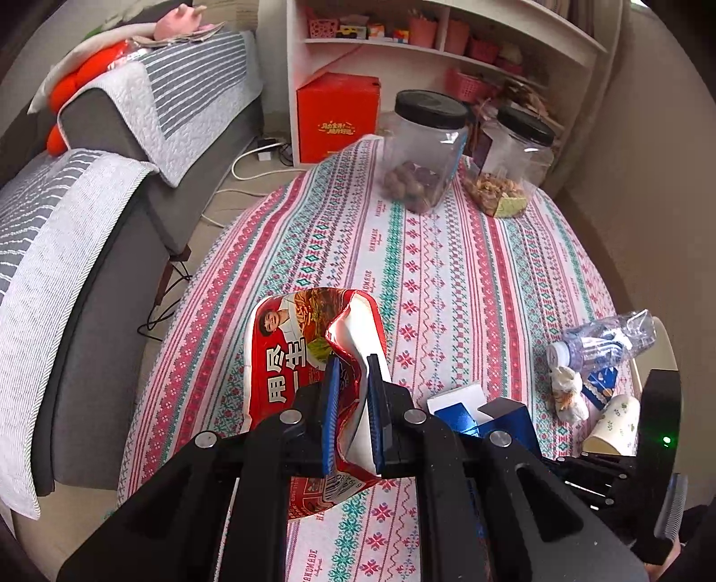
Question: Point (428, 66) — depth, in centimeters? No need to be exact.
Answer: roughly 82 cm

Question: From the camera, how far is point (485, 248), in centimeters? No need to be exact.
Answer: roughly 34 cm

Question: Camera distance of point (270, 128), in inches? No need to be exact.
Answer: roughly 40 in

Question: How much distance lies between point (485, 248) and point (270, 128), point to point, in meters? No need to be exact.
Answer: roughly 1.10 m

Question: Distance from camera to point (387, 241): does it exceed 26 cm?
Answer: yes

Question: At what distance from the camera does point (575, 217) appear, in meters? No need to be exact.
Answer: roughly 0.79 m

